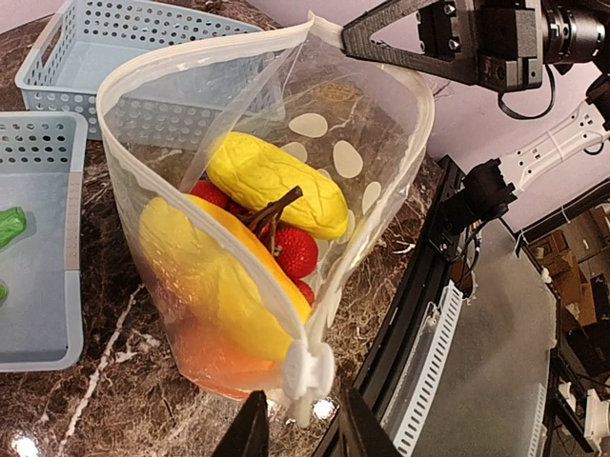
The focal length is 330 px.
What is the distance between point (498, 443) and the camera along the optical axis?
0.390 meters

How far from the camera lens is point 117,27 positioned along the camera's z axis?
0.356 meters

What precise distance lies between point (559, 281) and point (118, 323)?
3.522 m

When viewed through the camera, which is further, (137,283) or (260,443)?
(137,283)

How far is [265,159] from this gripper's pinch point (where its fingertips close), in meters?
0.157

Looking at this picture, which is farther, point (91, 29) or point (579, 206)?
point (579, 206)

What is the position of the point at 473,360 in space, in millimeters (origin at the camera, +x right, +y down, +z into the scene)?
(280, 206, 439)

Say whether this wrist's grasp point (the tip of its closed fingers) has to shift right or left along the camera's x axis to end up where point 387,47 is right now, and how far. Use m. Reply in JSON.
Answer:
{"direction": "right", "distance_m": 0.047}

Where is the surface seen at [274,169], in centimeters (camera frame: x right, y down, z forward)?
(-1.5, -3.9, 21.0)

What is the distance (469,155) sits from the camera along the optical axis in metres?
0.678

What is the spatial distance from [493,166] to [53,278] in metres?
0.587

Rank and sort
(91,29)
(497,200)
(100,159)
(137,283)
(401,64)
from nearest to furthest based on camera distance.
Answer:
(401,64)
(137,283)
(100,159)
(91,29)
(497,200)

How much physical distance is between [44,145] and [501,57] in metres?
0.362

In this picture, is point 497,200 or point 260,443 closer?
point 260,443

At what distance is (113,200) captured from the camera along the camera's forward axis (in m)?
0.299

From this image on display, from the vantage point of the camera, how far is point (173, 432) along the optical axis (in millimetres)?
231

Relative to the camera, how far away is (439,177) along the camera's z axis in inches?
24.89

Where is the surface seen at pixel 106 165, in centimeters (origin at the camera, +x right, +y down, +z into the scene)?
(-20.6, -7.1, 30.9)

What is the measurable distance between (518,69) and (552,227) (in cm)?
71.0

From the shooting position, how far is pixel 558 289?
240.8 cm

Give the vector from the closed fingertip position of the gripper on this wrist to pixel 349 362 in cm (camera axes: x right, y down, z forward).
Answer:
(5.7, 9.4, 25.2)

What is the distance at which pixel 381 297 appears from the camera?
409 mm

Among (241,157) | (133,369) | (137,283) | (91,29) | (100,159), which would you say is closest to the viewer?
(241,157)

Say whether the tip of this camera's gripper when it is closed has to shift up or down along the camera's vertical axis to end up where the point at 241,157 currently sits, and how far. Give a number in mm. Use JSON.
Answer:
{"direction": "up", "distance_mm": 101}

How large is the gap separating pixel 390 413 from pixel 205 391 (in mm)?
217

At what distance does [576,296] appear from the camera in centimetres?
220.2

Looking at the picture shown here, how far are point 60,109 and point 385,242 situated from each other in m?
0.440
